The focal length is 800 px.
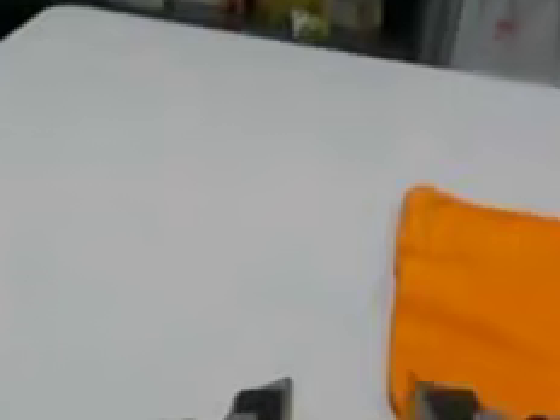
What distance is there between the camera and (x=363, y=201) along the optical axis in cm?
49.5

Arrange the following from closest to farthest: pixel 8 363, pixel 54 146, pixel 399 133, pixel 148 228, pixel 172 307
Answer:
pixel 8 363, pixel 172 307, pixel 148 228, pixel 54 146, pixel 399 133

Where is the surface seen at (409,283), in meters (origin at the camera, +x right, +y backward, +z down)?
(0.068, -0.413, 0.039)

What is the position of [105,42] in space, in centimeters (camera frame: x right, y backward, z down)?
(-14.7, -68.2, -14.2)

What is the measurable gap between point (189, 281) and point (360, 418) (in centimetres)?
11.9

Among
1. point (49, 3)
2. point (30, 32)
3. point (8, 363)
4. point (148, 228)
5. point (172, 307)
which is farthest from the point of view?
point (49, 3)

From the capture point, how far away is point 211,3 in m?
1.958

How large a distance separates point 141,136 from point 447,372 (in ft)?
0.909

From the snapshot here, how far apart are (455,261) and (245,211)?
4.94 inches

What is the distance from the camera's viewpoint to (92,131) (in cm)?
53.5

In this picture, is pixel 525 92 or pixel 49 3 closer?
pixel 525 92

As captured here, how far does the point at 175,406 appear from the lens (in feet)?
1.074

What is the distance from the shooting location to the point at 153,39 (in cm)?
70.3

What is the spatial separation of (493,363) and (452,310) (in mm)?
41

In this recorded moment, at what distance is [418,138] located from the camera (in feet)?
1.937

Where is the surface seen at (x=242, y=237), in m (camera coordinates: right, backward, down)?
(-0.020, -0.443, 0.015)

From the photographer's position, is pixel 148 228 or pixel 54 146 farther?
pixel 54 146

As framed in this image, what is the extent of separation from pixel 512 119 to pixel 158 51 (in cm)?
30.3

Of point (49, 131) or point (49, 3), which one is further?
point (49, 3)

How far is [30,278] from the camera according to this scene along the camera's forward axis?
1.285ft

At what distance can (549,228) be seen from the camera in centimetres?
47.6

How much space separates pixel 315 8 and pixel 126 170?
1529mm

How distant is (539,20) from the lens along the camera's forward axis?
5.515 ft
